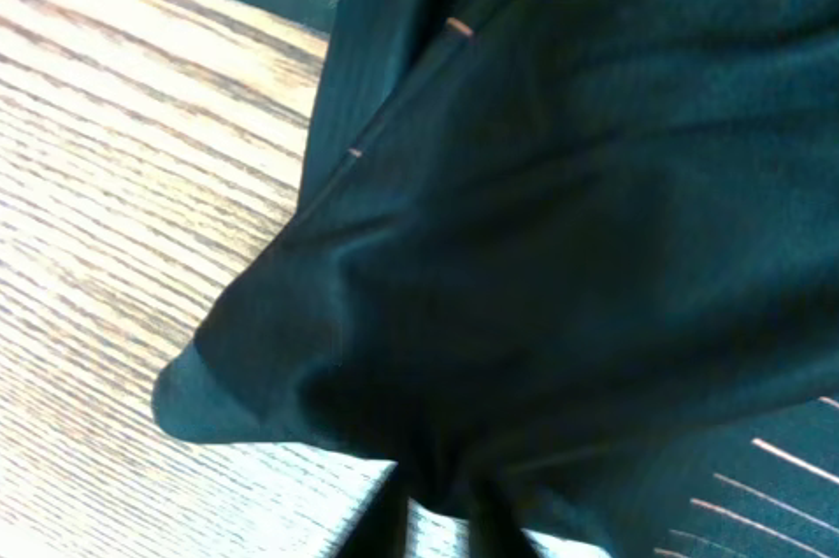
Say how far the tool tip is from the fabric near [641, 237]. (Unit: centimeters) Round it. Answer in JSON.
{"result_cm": 5}
